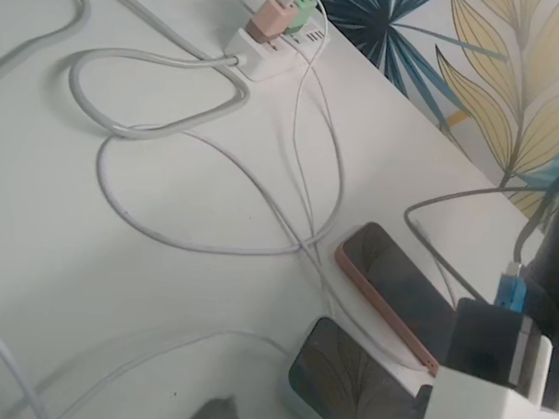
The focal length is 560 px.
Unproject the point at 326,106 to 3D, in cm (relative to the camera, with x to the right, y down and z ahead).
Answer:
(5.7, -11.7, 69.9)

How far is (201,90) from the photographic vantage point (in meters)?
0.597

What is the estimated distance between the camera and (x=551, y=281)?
0.275 meters

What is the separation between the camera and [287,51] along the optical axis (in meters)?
0.675

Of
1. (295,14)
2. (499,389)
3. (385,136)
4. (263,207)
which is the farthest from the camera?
(385,136)

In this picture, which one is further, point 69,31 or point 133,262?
point 69,31

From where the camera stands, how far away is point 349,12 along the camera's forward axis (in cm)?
88.8

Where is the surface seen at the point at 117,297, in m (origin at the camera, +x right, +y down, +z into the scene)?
(-0.096, 0.049, 0.427)

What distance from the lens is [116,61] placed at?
0.561 metres

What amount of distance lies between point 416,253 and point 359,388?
0.195m

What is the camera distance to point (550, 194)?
835mm

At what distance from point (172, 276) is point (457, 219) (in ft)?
1.260

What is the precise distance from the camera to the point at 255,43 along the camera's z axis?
2.100ft

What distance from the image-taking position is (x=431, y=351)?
0.522 m

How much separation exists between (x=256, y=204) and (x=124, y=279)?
13.8cm

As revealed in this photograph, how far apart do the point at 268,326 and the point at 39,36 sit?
29.5 cm

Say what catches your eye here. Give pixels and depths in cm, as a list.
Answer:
- pink phone [394,288]: 54.8 cm

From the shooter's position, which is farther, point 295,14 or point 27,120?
point 295,14
